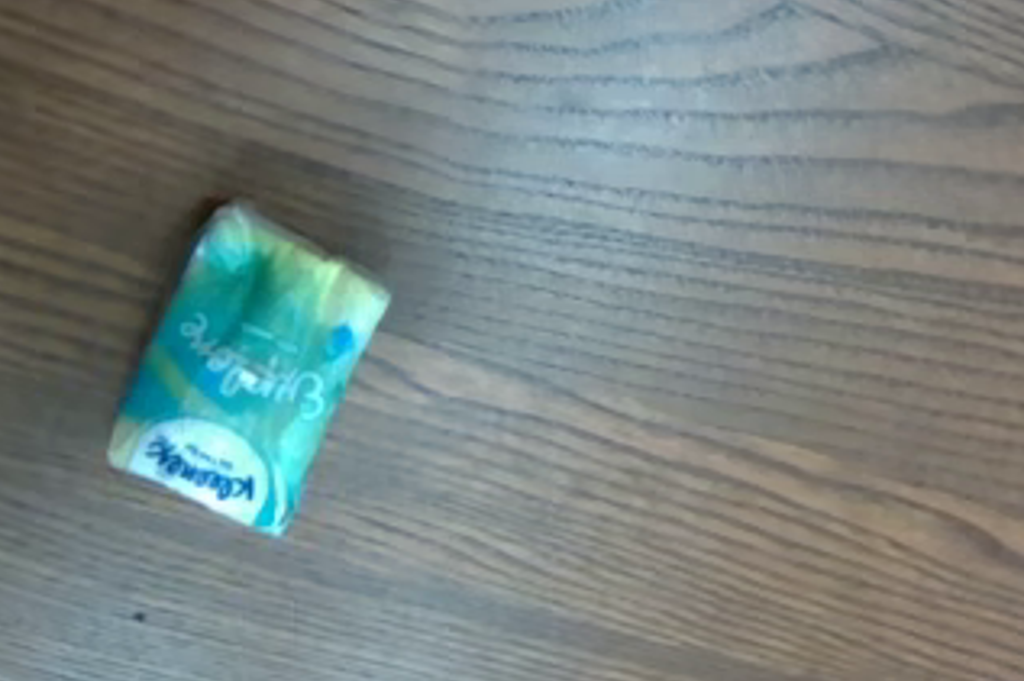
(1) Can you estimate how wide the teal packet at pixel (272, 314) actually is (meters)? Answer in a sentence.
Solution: I'd estimate 0.049 m.
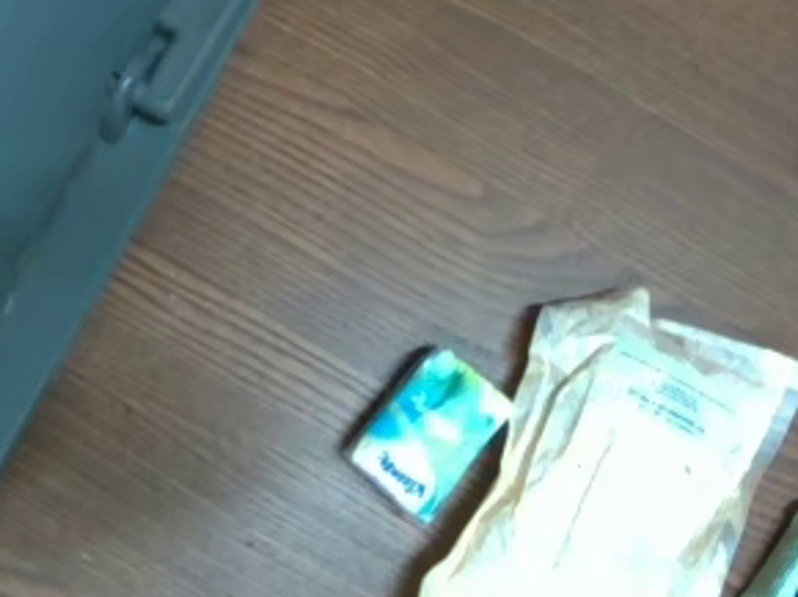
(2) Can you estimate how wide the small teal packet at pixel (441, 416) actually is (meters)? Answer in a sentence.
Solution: I'd estimate 0.050 m.
